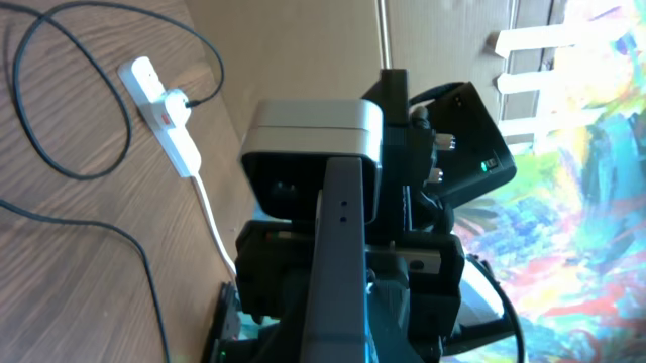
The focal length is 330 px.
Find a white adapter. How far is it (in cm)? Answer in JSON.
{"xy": [163, 107], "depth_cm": 48.7}
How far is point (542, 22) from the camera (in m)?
0.792
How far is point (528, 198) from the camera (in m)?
1.108
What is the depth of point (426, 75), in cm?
85.4
